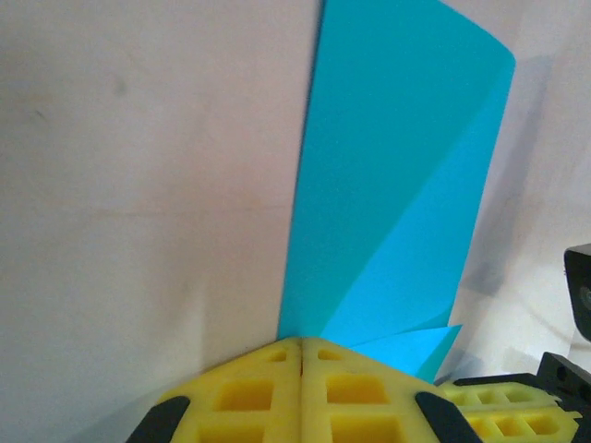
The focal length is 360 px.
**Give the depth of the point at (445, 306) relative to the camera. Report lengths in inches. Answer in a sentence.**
The point at (445, 306) is at a depth of 6.1 inches.

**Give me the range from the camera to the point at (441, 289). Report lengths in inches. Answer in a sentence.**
In this image, the depth of the point at (441, 289) is roughly 5.9 inches.

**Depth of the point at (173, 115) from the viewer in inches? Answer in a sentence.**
The depth of the point at (173, 115) is 2.4 inches.

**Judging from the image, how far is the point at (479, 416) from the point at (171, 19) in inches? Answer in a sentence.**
The point at (479, 416) and the point at (171, 19) sit about 6.4 inches from each other.

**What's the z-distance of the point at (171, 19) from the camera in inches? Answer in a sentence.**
The distance between the lens and the point at (171, 19) is 2.2 inches.

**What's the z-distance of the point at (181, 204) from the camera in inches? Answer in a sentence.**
The distance between the lens and the point at (181, 204) is 2.5 inches.

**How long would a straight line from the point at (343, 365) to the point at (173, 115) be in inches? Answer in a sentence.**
In the real scene, the point at (343, 365) and the point at (173, 115) are separated by 2.3 inches, point to point.

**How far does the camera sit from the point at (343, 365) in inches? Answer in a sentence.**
Looking through the camera, the point at (343, 365) is about 2.9 inches away.

